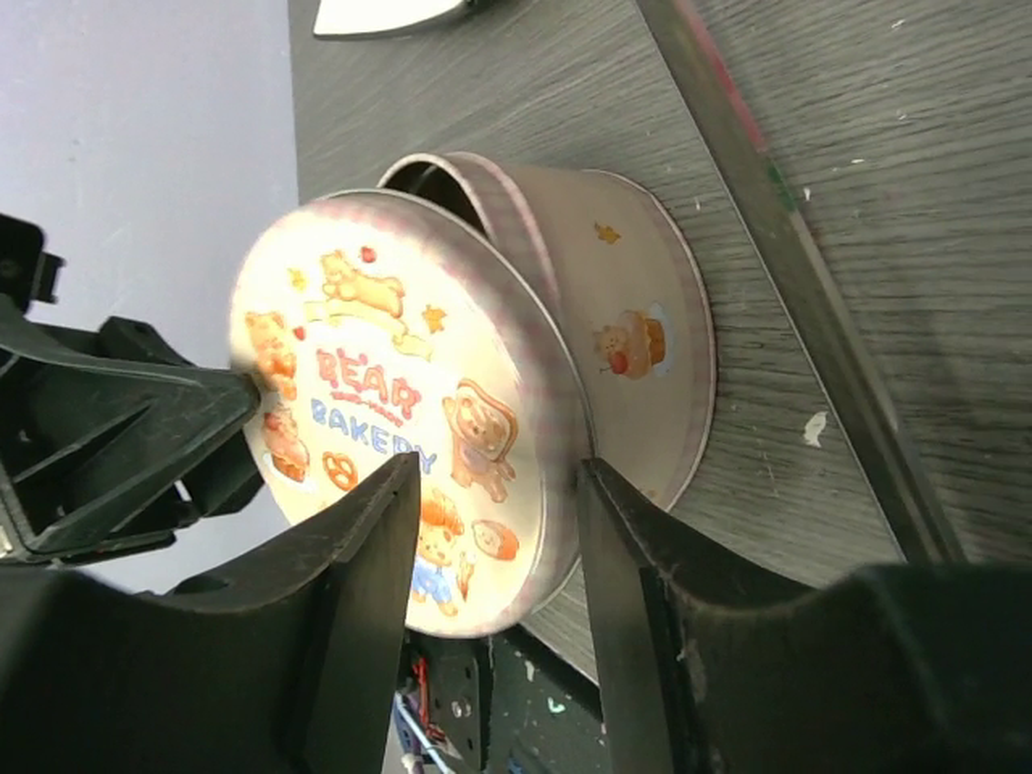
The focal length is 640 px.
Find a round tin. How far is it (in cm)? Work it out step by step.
Position in the image: (389, 334)
Endpoints: (310, 203), (518, 619)
Span in the image = √((518 − 310)² + (619 − 203)²) = 465 px
Real span ≈ 12.1 cm
Distance = focal length × real span ÷ span in the image = 640 × 12.1 ÷ 465 = 16.7 cm
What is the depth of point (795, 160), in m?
0.15
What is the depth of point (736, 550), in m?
0.18
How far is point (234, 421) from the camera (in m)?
0.20
